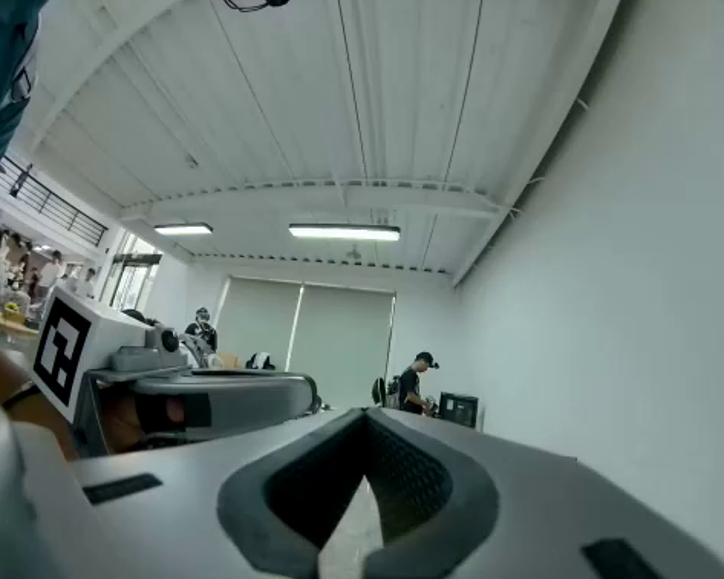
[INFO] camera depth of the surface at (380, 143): 159.9 cm
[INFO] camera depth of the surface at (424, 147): 156.9 cm
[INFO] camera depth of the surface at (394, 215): 242.5 cm
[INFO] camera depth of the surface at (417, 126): 141.3 cm
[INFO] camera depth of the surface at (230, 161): 190.9 cm
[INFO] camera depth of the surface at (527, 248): 157.7 cm
